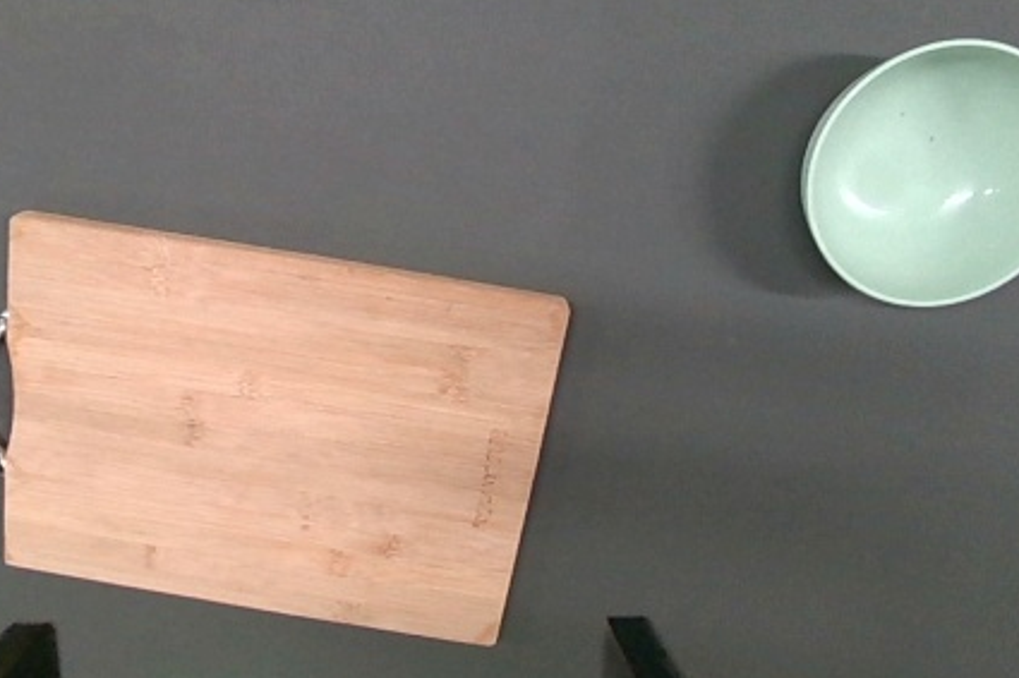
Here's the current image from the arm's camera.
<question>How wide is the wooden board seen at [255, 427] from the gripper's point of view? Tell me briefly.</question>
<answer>Somewhere near 325 mm.</answer>
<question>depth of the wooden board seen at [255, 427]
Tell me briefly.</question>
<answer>Depth: 572 mm.</answer>
